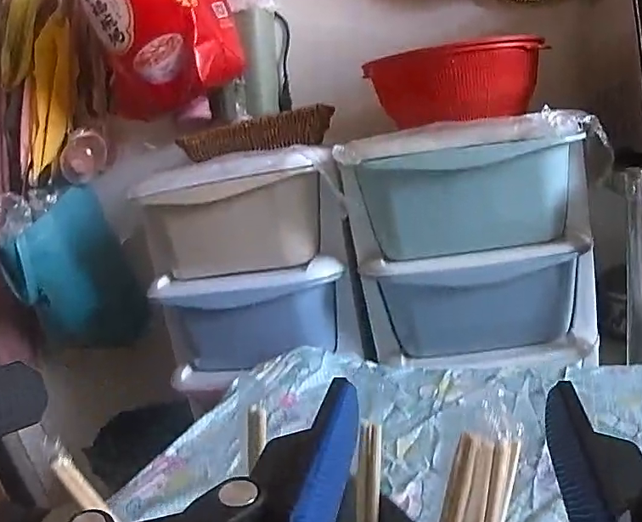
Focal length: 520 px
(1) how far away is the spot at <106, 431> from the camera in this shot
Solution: 117.3 cm.
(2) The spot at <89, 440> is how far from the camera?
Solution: 138.1 cm.
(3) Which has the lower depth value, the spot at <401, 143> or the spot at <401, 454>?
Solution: The spot at <401, 454>.
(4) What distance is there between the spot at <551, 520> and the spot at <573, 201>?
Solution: 46.7 cm.
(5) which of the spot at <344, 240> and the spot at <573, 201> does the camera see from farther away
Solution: The spot at <344, 240>.
